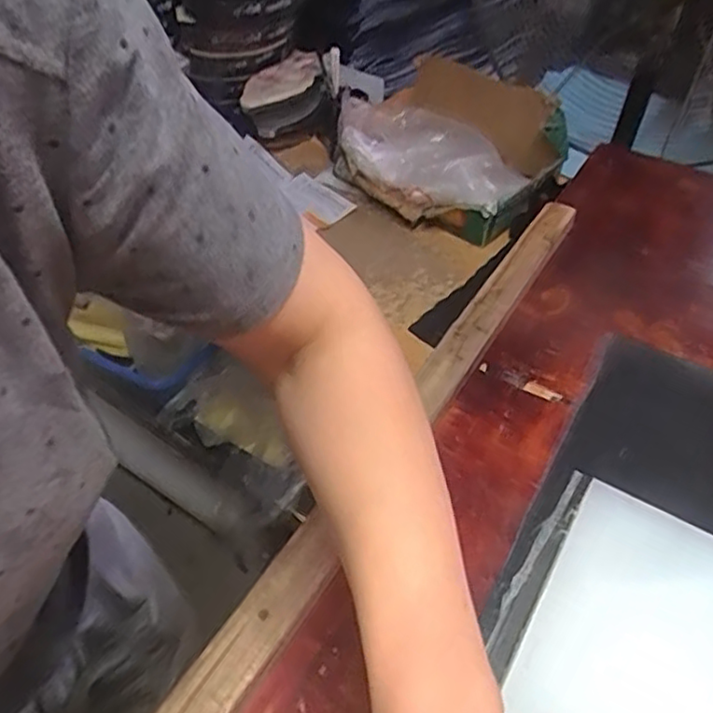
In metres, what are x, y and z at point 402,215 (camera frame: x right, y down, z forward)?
(0.069, -0.212, 1.012)

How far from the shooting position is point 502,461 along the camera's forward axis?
508 mm

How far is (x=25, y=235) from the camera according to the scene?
0.229 m

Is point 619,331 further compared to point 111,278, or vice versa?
point 619,331

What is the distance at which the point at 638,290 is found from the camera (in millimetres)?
663

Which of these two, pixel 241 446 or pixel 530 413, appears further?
pixel 241 446

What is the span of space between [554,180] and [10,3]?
993 mm

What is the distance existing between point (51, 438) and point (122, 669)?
41.0 cm

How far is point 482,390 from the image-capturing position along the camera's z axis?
55.9cm

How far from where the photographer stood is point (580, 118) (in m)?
2.360

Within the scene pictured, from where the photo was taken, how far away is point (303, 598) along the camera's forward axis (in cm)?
40.4

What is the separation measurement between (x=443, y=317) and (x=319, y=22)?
65.1 centimetres

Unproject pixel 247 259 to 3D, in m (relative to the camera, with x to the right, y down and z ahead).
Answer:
(-0.045, -0.040, 0.279)

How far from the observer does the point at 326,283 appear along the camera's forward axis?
322 mm

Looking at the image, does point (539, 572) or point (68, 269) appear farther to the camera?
point (539, 572)

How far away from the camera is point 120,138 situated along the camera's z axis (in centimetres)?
22.8

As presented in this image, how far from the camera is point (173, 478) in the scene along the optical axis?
1.371 m

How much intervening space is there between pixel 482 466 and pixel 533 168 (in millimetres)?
708

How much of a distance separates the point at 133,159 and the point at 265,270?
73 mm

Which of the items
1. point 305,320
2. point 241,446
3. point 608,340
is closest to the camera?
point 305,320

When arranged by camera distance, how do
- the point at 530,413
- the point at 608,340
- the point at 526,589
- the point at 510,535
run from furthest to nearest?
the point at 608,340, the point at 530,413, the point at 510,535, the point at 526,589

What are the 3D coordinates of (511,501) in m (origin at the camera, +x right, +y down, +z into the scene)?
(0.112, 0.105, 0.488)

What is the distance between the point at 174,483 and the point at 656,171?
1043mm
